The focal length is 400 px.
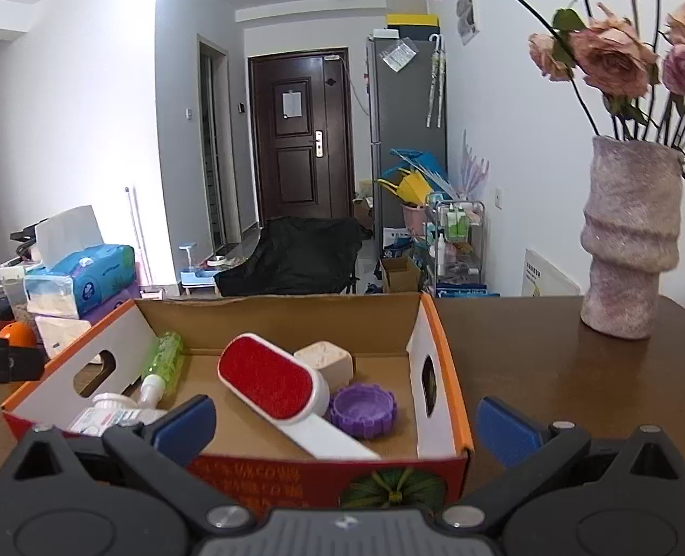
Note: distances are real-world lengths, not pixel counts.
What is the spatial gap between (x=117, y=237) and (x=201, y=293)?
0.788 metres

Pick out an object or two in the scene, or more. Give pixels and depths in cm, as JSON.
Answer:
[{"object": "orange-edged cardboard box", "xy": [447, 363], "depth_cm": 26.1}, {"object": "pink vase", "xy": [627, 239], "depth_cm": 36.7}, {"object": "white pill bottle", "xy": [104, 414], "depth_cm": 25.6}, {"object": "beige cube", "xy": [328, 360], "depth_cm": 34.6}, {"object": "green spray bottle", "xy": [162, 363], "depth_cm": 36.3}, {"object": "red lint brush", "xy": [271, 385], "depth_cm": 30.9}]

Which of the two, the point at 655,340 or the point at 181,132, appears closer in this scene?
the point at 655,340

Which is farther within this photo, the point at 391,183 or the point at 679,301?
the point at 391,183

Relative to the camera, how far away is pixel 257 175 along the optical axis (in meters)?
4.637

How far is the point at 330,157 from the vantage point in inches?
178.38

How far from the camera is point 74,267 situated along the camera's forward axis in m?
0.400

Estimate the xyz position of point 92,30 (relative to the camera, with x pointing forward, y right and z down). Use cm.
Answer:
(211.5, -184.2, -187.0)

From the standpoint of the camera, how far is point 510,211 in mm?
1568

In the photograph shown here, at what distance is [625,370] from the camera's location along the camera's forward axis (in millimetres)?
343

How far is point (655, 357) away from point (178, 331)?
0.557 meters

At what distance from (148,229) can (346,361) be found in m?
2.686

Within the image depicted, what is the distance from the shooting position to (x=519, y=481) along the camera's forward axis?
6.3 centimetres

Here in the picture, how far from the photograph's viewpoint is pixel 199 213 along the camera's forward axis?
3213mm

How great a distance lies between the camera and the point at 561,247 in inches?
43.96

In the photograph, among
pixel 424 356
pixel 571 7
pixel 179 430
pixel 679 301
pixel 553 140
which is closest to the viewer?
pixel 179 430

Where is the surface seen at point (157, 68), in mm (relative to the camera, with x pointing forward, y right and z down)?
(2302, -1278, -1475)

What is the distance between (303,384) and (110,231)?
2.912 metres
